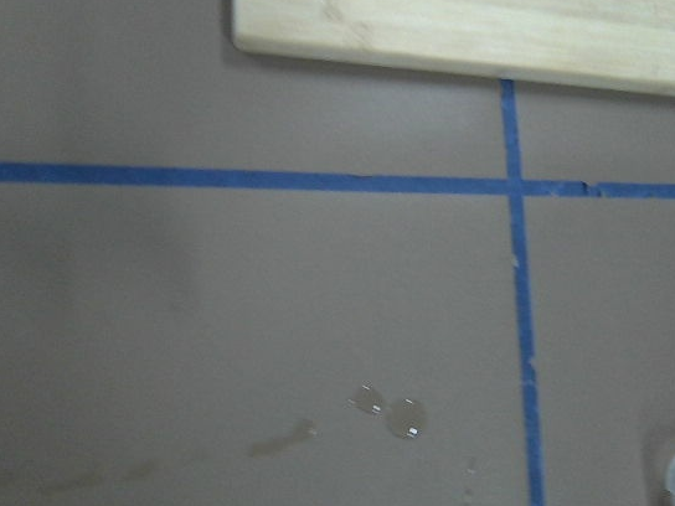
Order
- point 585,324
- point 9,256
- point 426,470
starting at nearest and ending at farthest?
point 9,256 → point 426,470 → point 585,324

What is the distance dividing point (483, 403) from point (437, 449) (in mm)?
38

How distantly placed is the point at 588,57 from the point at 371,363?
23.0 cm

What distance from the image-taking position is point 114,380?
0.954 ft

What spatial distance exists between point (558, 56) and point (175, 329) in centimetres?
27.3

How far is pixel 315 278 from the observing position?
0.318 metres

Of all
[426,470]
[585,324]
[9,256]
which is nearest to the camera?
[9,256]

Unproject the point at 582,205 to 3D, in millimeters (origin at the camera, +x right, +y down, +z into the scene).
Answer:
(154, -30, 359)

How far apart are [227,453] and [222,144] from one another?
6.38 inches

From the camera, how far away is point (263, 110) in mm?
318

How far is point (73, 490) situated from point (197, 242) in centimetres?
13.4

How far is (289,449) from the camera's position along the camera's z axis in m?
0.308

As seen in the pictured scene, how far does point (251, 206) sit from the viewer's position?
0.313m

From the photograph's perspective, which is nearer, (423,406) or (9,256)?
(9,256)

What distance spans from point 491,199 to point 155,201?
0.631 ft

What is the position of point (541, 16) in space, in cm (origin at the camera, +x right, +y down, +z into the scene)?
(12.4, -14.4, 34.5)

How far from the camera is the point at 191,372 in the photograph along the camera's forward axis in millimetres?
299

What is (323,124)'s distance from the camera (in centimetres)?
32.5

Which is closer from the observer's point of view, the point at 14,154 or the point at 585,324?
the point at 14,154

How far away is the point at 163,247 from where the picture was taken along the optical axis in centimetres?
30.1

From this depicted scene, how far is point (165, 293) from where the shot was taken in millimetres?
299

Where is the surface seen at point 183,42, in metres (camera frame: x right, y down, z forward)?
(-0.083, -0.113, 0.310)

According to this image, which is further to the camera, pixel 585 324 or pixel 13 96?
pixel 585 324
